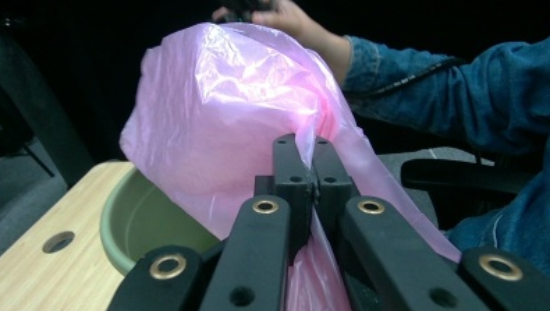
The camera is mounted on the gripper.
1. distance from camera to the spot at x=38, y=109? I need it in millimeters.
Estimated at 1333 millimeters.
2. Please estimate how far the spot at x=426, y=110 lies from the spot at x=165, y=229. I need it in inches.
Close to 15.7 inches.
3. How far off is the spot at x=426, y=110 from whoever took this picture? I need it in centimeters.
The spot at x=426, y=110 sits about 45.2 centimeters away.
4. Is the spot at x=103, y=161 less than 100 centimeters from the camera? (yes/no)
no
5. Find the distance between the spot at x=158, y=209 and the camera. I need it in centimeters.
I'd estimate 33.3 centimeters.
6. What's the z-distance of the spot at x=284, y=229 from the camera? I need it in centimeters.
Roughly 6.6 centimeters.
